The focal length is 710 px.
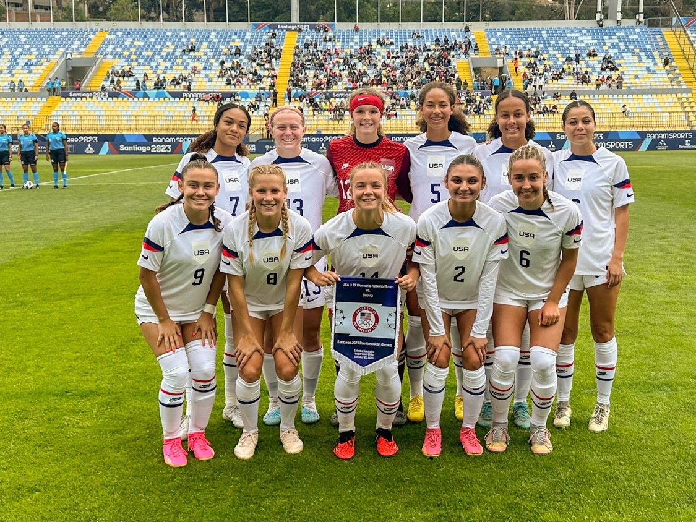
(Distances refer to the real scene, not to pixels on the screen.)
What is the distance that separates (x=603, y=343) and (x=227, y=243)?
2.45m

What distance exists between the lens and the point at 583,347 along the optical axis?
620 cm

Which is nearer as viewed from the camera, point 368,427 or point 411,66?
point 368,427

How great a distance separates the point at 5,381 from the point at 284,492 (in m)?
2.77

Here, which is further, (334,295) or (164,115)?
(164,115)

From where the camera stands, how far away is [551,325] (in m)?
4.12

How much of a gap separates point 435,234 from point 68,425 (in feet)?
8.64

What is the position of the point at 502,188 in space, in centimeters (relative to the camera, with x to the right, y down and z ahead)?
(104, -49, 471)

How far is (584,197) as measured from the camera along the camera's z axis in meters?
4.42

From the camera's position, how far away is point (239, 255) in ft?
13.5

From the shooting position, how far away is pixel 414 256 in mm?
4115

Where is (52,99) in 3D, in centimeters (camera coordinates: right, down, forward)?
(-1731, -948, 4251)

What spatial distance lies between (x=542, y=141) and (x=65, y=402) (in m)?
31.9

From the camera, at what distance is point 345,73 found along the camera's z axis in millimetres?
46962

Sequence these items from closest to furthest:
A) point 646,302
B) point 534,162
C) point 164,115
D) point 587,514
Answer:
point 587,514
point 534,162
point 646,302
point 164,115

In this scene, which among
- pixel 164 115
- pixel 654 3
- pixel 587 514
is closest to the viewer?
pixel 587 514

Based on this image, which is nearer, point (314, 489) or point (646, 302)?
point (314, 489)

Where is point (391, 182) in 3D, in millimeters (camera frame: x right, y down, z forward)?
(296, -524, 4732)

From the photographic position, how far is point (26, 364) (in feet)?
18.9

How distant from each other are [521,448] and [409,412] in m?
0.85

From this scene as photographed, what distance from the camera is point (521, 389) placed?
4618 millimetres

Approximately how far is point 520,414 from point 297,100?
3825cm

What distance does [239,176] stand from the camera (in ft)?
15.6
